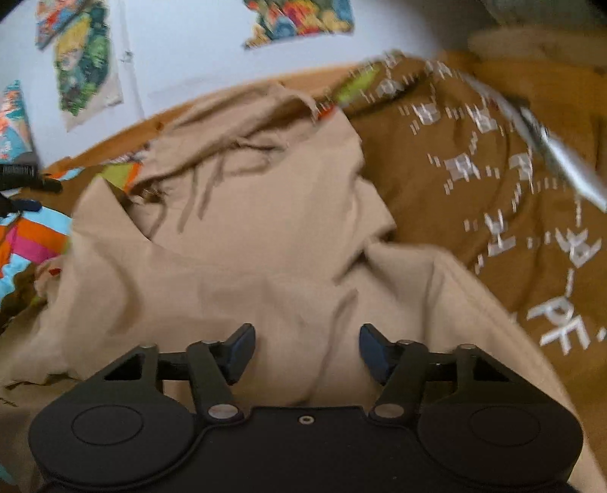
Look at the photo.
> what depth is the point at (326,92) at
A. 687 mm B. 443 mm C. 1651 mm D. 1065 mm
B
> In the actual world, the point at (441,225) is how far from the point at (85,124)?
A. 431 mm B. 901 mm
B
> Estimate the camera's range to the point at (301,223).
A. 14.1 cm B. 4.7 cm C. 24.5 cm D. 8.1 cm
C
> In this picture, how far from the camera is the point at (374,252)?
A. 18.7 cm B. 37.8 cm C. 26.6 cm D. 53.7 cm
A
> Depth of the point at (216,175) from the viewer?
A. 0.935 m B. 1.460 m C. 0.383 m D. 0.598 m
C
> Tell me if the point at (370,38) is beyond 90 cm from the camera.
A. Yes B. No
B
